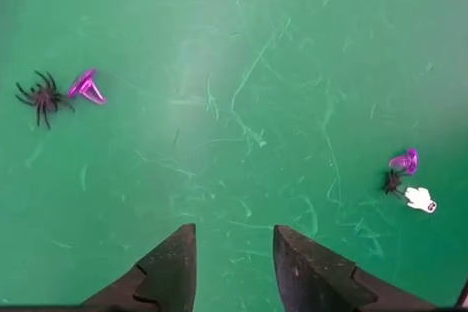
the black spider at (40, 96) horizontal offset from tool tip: 11.7 cm left
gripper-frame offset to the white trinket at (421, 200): 19.8 cm right; 6.8 cm down; 19.1 cm forward
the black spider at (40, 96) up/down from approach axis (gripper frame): 3.7 cm up
